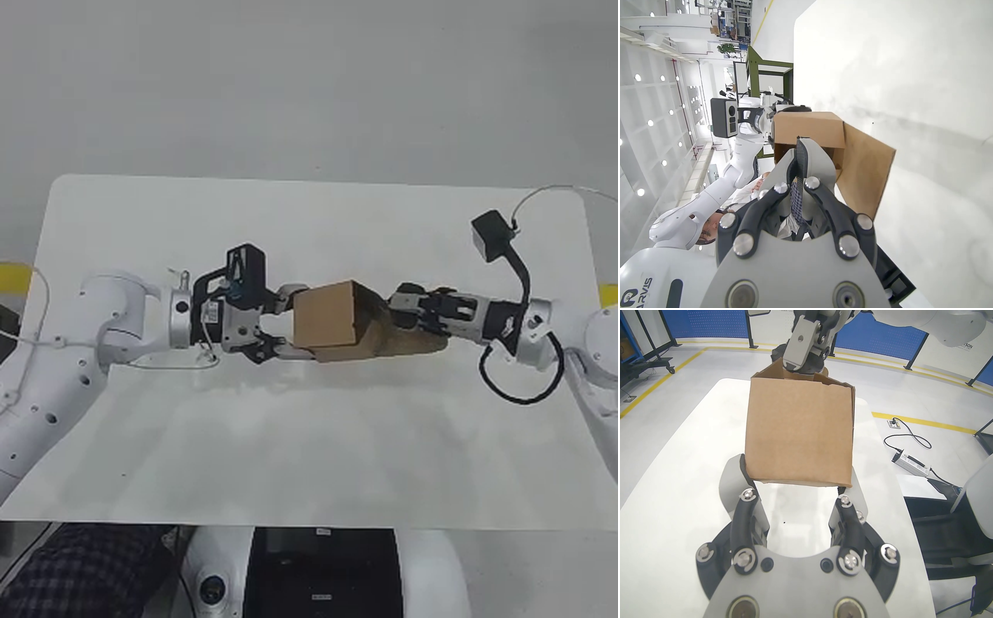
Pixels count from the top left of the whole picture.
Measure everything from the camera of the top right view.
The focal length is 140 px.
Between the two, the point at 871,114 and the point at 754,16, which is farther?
the point at 754,16

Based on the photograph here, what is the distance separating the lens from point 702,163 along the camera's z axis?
5.343m

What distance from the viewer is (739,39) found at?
3858 mm

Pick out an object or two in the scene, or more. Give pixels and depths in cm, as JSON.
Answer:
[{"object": "carton wall", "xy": [809, 125], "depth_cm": 17.4}]

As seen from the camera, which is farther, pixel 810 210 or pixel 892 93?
pixel 892 93

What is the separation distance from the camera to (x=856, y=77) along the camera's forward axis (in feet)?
1.024

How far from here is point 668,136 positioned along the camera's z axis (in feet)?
13.676

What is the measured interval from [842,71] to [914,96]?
0.647 feet

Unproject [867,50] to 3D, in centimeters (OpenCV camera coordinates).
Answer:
(12.8, -21.4, 27.1)

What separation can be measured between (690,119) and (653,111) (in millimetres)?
1652

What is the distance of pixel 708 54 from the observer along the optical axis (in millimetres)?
4490

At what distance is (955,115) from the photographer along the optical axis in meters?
0.171

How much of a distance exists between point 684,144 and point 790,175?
6882mm

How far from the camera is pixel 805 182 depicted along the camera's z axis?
87 millimetres

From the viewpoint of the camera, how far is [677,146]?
462.0 cm

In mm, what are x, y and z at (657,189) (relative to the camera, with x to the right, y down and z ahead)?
(-4166, 1013, 3598)

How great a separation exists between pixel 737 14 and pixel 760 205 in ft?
17.815

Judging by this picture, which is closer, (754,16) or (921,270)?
(921,270)
